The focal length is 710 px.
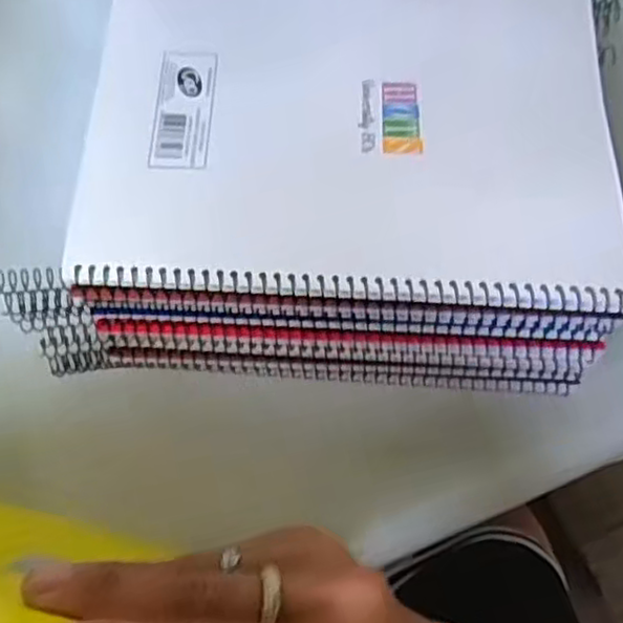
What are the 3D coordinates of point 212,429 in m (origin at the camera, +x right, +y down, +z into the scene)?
(-0.053, 0.063, 0.375)

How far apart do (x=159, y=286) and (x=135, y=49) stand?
137 millimetres

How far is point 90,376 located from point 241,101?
0.526 feet

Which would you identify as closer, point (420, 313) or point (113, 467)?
point (420, 313)

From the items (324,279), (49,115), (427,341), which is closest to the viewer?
(324,279)

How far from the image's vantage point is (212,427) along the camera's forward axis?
37.5 centimetres

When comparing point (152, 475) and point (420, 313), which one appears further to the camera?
point (152, 475)

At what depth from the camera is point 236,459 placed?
0.37 meters

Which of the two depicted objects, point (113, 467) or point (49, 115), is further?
point (49, 115)

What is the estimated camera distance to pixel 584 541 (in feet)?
3.36

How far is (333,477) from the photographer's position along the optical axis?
0.37m

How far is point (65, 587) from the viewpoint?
17.8 centimetres

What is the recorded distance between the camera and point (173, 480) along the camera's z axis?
1.203 feet

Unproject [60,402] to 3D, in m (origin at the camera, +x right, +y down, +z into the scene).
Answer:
(-0.133, 0.048, 0.365)

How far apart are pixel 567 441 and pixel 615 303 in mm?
101

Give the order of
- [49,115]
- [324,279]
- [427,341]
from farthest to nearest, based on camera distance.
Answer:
[49,115], [427,341], [324,279]

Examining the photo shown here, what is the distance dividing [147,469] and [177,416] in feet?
0.10

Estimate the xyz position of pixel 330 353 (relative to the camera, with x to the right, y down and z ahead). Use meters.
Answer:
(0.009, 0.022, 0.364)

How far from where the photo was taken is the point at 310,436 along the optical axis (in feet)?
1.23

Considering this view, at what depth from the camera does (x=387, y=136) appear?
356 mm

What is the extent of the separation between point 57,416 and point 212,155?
156mm

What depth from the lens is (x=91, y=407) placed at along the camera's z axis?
0.37 meters

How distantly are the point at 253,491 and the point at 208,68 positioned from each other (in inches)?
8.59
